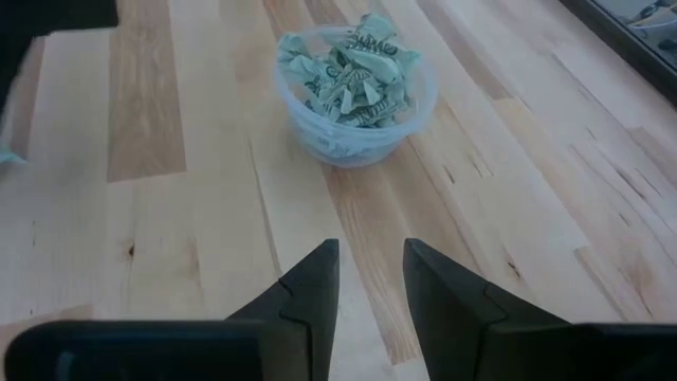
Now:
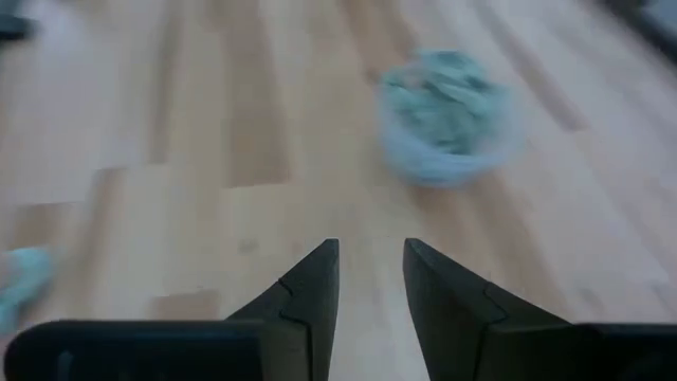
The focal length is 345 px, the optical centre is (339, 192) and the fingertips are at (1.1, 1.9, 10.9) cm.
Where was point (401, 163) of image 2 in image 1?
[308, 143]
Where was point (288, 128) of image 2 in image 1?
[183, 112]
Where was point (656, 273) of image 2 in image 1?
[578, 238]
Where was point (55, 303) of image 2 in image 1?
out of view
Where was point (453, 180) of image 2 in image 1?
[367, 156]
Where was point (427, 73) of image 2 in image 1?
[336, 38]
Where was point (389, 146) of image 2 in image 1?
[294, 125]
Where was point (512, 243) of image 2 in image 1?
[434, 218]
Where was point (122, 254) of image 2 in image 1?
out of view
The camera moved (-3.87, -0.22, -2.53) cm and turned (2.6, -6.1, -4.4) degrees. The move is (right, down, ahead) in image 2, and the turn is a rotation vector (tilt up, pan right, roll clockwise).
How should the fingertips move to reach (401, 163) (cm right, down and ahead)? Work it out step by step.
In image 1: (308, 143)
Lens distortion: small
Corrected for the turn = (308, 143) rotated by (-2.6, 6.1, 4.4) degrees = (348, 158)
Disparity in x = 348 - 401 = -53 px
Pixels from centre = 348 - 339 = 9 px
Depth = (focal length * move right - pixels from centre * move ahead) / disparity = (345 * (-3.87) - 9 * (-2.53)) / (-53) = (-1335.15 - (-22.77)) / (-53) = -1312.38 / (-53) = 24.8 cm
Right of the camera = (x - centre x) * depth / focal length = (401 - 339) * 24.8 / 345 = 4.5 cm
Down from the camera = (y - centre y) * depth / focal length = (163 - 192) * 24.8 / 345 = -2.1 cm
From the fingertips = (right, down, depth) - fingertips = (4.5, -2.1, 24.8) - (1.1, 1.9, 10.9) = (3.4, -4.0, 13.9) cm
If I closed now, would that point be between the fingertips? no
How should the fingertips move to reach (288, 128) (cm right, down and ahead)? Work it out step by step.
In image 1: (183, 112)
Lens distortion: small
Corrected for the turn = (183, 112) rotated by (-2.6, 6.1, 4.4) degrees = (232, 121)
Disparity in x = 232 - 288 = -56 px
Pixels from centre = 232 - 339 = -107 px
Depth = (focal length * move right - pixels from centre * move ahead) / disparity = (345 * (-3.87) - (-107) * (-2.53)) / (-56) = (-1335.15 - 270.71) / (-56) = -1605.86 / (-56) = 28.7 cm
Right of the camera = (x - centre x) * depth / focal length = (288 - 339) * 28.7 / 345 = -4.2 cm
Down from the camera = (y - centre y) * depth / focal length = (128 - 192) * 28.7 / 345 = -5.3 cm
From the fingertips = (right, down, depth) - fingertips = (-4.2, -5.3, 28.7) - (1.1, 1.9, 10.9) = (-5.3, -7.2, 17.8) cm
If I closed now, would that point be between the fingertips? no
